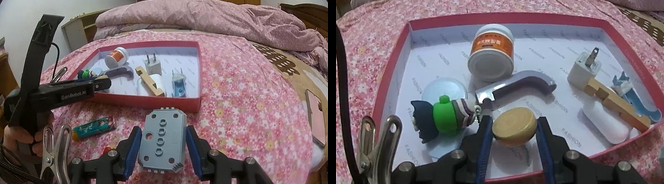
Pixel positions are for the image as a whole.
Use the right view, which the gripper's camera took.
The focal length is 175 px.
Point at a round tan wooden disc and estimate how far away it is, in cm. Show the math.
Position in the image: (515, 127)
Endpoints: (494, 137), (535, 117)
Size in the image = √((535 − 494)² + (137 − 117)²) = 46 px
Physical size ≈ 2.9 cm
Distance = focal length × physical size ÷ size in the image = 175 × 2.9 ÷ 46 = 11.0 cm
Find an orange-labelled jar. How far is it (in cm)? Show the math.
Position in the image: (491, 55)
Endpoints: (470, 52), (513, 53)
Size in the image = √((513 − 470)² + (53 − 52)²) = 43 px
Physical size ≈ 3.7 cm
Distance = focal length × physical size ÷ size in the image = 175 × 3.7 ÷ 43 = 15.1 cm
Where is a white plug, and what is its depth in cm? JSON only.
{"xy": [584, 70], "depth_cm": 15.7}
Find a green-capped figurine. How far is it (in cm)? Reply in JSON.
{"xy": [443, 118], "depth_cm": 10.5}
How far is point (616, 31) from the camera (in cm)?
21.5
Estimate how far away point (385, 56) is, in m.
0.170
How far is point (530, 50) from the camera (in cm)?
20.6
